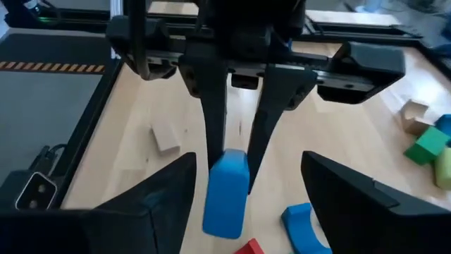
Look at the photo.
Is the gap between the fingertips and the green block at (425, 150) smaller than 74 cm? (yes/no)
yes

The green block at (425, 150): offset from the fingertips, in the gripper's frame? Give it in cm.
In the gripper frame, the offset from the fingertips to the green block at (425, 150) is 28.9 cm to the right, 9.8 cm down and 20.8 cm forward.

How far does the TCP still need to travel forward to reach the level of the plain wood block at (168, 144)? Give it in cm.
I'd say 20.6 cm.

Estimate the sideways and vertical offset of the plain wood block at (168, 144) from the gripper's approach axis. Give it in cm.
It's 9.3 cm to the left and 8.7 cm down in the gripper's frame.

